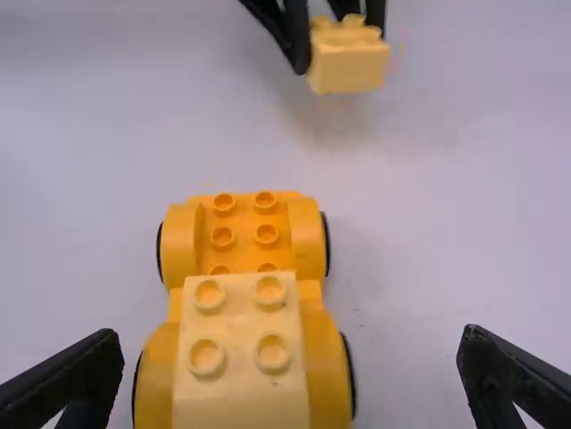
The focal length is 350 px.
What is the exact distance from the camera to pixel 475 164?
0.20 m

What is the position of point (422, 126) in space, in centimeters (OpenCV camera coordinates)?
(8.3, -5.7, 21.4)

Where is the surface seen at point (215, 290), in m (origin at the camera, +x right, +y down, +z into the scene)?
(-0.021, 0.021, 0.102)

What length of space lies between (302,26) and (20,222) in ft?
0.52

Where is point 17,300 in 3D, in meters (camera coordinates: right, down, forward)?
(-0.110, 0.033, 0.141)

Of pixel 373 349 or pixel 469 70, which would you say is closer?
pixel 373 349

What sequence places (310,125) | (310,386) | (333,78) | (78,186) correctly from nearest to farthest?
1. (310,386)
2. (333,78)
3. (78,186)
4. (310,125)

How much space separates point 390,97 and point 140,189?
0.17 m

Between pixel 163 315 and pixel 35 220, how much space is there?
8.5cm

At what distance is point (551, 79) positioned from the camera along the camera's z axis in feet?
0.82

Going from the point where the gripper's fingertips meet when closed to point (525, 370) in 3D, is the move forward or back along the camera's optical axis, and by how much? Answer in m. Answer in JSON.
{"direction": "back", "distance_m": 0.026}

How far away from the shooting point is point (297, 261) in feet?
0.40

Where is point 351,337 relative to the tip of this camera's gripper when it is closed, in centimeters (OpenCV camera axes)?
(2.5, 1.1, 4.0)

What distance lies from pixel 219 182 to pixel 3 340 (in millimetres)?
110

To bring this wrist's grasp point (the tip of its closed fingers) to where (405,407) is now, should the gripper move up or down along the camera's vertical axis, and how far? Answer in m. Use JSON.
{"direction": "down", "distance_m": 0.031}

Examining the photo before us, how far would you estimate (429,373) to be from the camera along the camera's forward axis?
12.7 centimetres

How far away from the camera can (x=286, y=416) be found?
8.2 centimetres

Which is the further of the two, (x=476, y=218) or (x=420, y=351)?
(x=476, y=218)

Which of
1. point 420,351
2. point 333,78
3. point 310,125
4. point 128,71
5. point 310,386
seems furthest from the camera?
point 128,71

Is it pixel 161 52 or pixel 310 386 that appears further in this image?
pixel 161 52

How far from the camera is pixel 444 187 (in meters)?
0.18

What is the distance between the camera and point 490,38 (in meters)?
0.29

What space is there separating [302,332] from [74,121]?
0.650 ft

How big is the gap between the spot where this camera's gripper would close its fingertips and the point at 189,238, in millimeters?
52

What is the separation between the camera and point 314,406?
87mm

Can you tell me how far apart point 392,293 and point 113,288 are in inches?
4.59

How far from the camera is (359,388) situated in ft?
0.41
